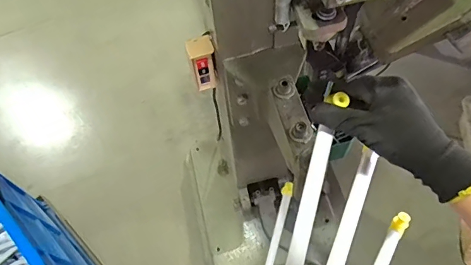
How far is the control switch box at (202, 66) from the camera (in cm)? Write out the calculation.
Edges: (197, 37), (212, 88)
Actual span ≈ 10.4 cm
Apparent span = √((212 − 197)² + (88 − 37)²) = 53 px
Focal length ≈ 390 px
Depth = focal length × actual span ÷ apparent span = 390 × 10.4 ÷ 53 = 76.5 cm
